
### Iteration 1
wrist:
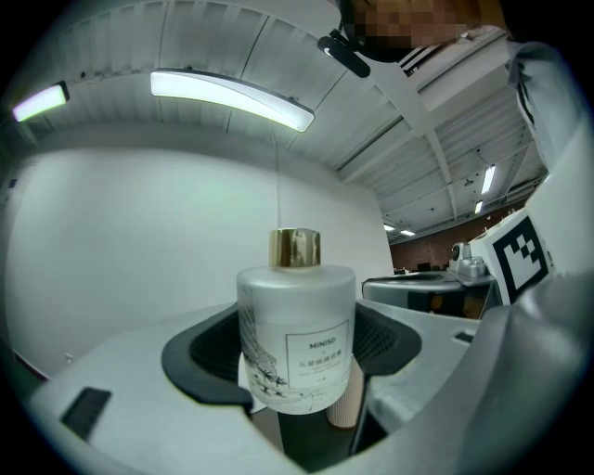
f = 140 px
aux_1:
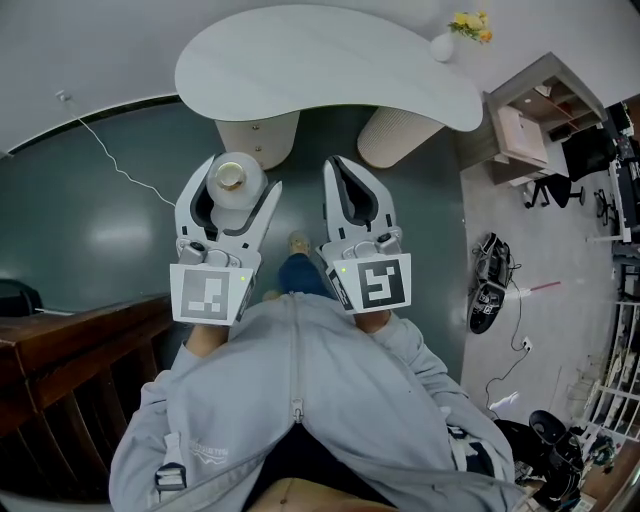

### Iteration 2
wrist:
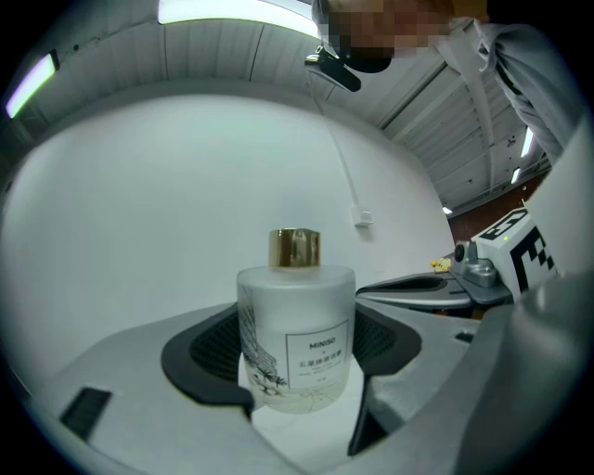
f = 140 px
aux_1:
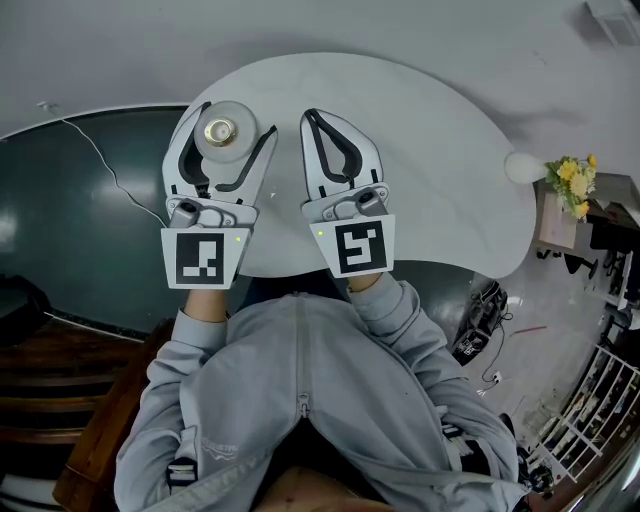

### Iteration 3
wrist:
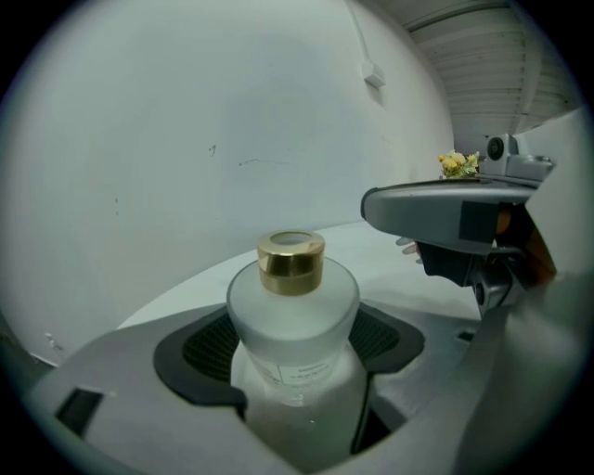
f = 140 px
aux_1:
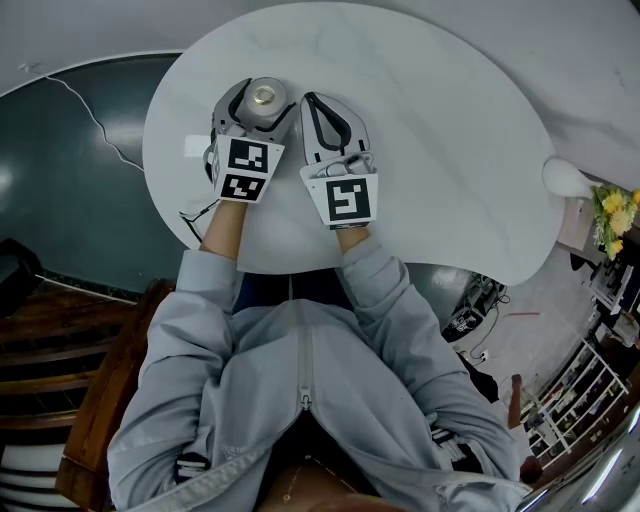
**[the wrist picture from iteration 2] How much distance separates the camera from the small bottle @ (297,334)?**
0.2 feet.

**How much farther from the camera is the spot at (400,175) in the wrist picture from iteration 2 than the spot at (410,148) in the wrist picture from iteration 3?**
1.4 feet.

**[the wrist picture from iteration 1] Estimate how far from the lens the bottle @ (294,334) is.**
0.2 feet.

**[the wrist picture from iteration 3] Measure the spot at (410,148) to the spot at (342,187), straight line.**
1.7 feet.

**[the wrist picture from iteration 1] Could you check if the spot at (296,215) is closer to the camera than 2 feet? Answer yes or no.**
No.

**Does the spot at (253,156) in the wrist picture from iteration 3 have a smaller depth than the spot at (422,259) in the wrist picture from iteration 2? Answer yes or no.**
Yes.

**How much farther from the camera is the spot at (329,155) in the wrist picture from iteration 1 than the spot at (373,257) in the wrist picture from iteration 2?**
3.3 feet.

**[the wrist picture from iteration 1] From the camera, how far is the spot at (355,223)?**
5.5 feet.

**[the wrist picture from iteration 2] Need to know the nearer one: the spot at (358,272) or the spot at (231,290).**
The spot at (231,290).

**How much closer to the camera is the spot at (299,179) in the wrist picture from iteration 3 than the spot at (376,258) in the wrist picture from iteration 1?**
4.6 feet.

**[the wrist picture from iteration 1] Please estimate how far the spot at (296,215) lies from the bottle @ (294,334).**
3.9 feet.

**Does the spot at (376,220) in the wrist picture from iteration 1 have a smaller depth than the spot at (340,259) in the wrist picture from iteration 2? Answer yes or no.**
No.

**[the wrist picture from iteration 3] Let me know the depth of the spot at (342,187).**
1.3 feet.

